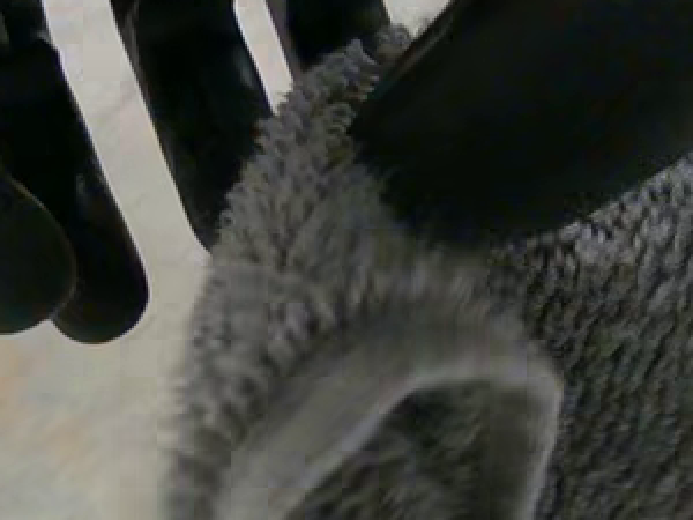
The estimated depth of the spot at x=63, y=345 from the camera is 0.602 m.
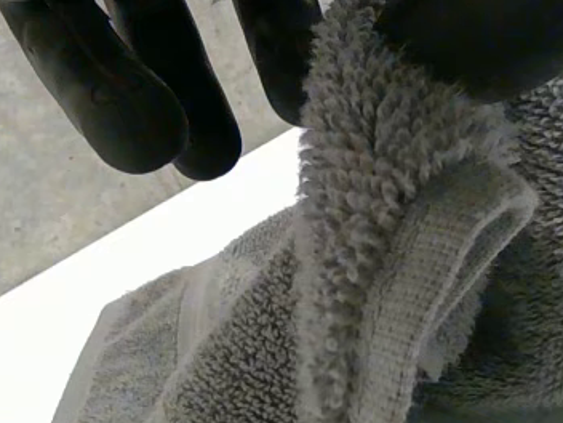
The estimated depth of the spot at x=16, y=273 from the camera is 0.643 m.
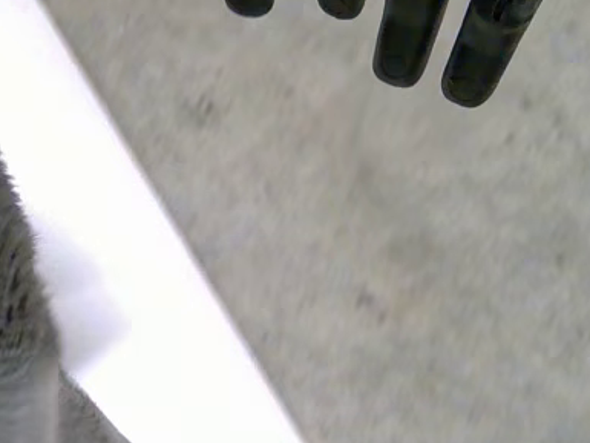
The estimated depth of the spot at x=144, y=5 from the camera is 0.495 m.
